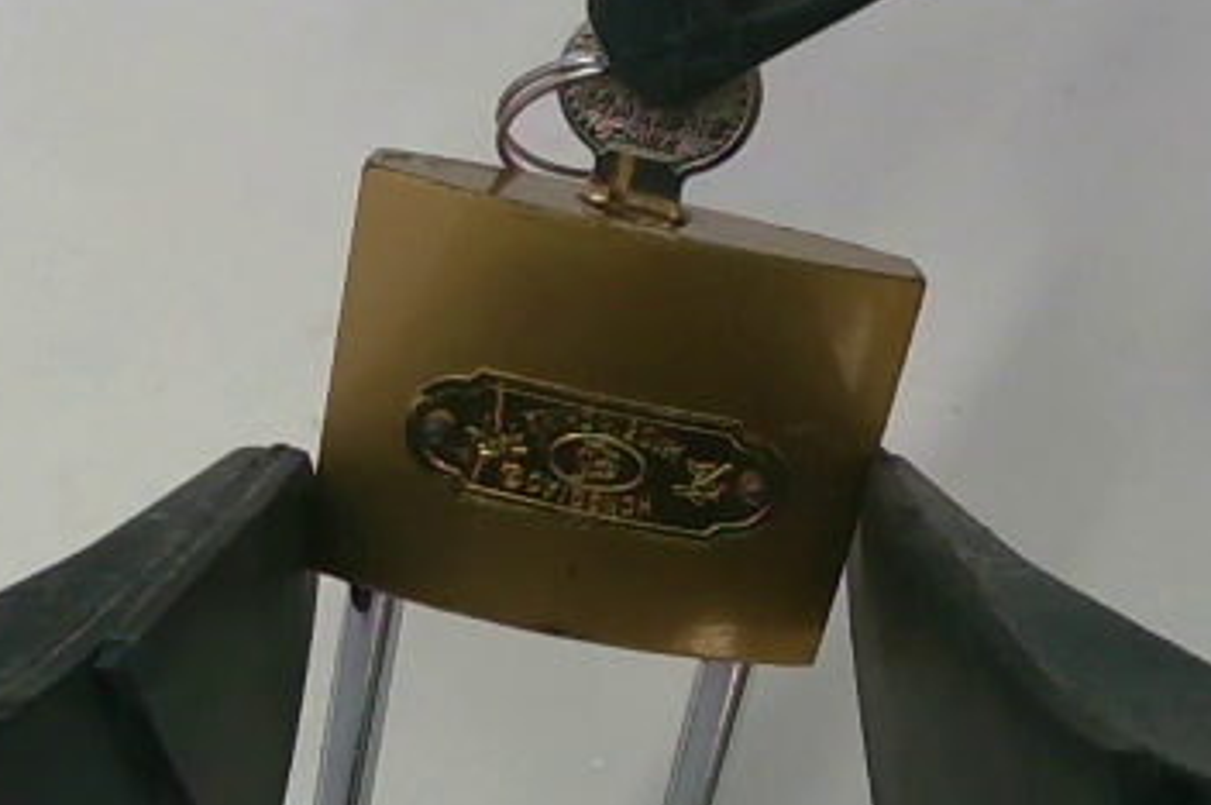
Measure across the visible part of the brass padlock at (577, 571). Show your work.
True span ≈ 5.3 cm
Edges: (317, 501), (819, 637)
Apparent span = sqrt((819 - 317)^2 + (637 - 501)^2) = 520 px
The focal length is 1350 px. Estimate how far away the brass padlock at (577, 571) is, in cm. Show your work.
Depth = focal length * true span / apparent span = 1350 * 5.3 / 520 = 13.8 cm
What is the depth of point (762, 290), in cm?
12.7
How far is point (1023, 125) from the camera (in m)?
0.395
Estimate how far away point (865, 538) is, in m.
0.139
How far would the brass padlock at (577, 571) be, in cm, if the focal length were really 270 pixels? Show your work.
Depth = focal length * true span / apparent span = 270 * 5.3 / 520 = 2.8 cm
